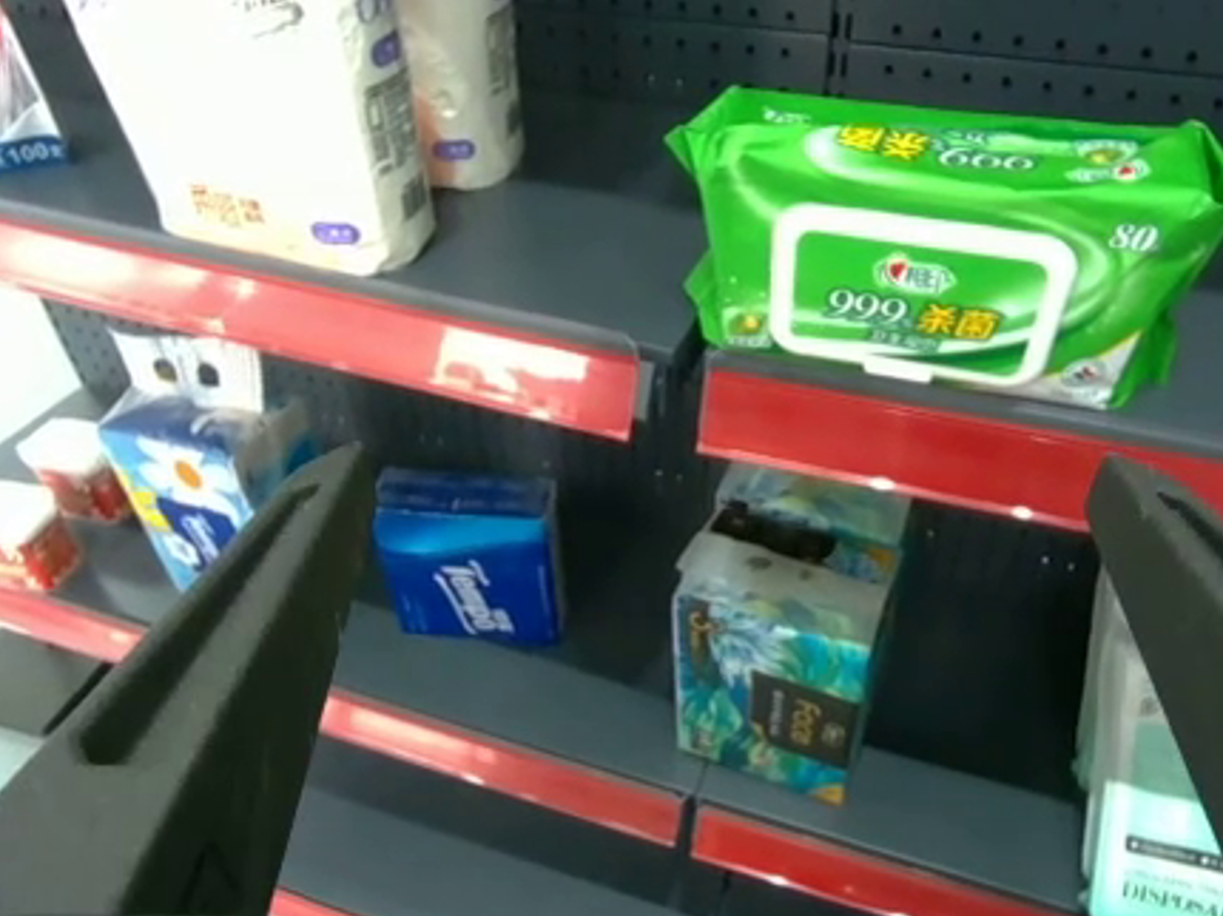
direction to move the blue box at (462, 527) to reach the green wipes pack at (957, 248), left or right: right
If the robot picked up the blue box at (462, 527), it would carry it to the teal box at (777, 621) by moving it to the right in the frame.
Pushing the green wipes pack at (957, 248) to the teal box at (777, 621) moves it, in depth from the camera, farther
